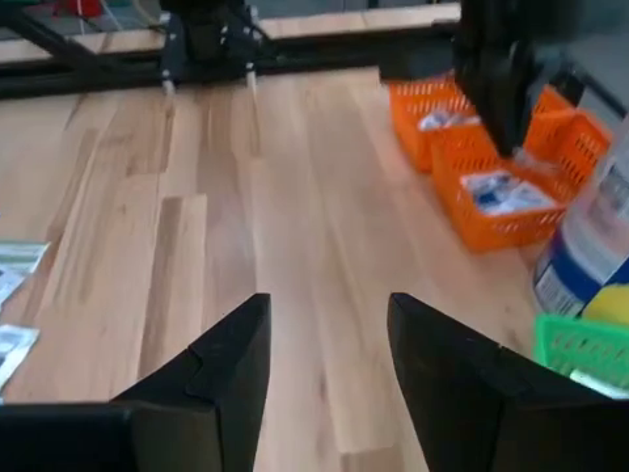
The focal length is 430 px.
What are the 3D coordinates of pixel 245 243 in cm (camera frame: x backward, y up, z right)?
(-37.3, -0.6, -6.1)

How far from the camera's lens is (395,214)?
1.300 ft

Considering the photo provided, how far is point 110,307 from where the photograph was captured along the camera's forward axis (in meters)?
0.329

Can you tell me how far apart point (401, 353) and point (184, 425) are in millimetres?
61

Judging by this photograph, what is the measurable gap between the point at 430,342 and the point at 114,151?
0.467m

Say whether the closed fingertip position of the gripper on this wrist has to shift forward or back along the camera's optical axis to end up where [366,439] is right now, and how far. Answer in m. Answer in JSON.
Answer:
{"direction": "forward", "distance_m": 0.157}

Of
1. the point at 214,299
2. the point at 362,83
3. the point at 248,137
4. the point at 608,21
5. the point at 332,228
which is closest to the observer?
the point at 608,21

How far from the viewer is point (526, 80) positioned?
0.312 m

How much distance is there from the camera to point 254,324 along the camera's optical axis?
0.085 m

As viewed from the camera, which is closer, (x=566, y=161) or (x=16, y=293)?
(x=16, y=293)

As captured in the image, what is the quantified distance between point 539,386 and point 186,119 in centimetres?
50.4

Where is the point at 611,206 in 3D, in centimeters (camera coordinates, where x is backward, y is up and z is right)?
(-24.1, 1.6, 16.4)

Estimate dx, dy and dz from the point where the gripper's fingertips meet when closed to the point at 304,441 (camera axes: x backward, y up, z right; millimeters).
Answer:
(-156, -110, -12)

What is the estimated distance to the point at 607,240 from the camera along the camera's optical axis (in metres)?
0.249

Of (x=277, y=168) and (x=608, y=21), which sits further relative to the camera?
(x=277, y=168)

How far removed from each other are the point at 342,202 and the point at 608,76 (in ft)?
7.922

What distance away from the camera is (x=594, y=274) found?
263mm

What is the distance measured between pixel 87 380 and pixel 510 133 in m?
0.360

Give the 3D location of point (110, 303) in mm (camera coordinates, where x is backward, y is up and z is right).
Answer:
(-331, -54, -163)

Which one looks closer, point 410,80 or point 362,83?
point 410,80

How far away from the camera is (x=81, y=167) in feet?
1.457

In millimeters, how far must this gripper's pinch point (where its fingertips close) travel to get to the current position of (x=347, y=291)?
233

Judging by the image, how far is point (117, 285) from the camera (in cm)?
34.2

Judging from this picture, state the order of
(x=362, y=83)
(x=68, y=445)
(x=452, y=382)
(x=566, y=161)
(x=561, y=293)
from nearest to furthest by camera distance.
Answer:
(x=68, y=445)
(x=452, y=382)
(x=561, y=293)
(x=566, y=161)
(x=362, y=83)

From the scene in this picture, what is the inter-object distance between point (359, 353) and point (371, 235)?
115 millimetres

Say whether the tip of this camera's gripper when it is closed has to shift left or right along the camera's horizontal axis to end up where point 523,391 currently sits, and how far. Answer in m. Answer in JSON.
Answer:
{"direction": "right", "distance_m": 0.024}

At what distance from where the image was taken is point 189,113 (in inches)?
20.10
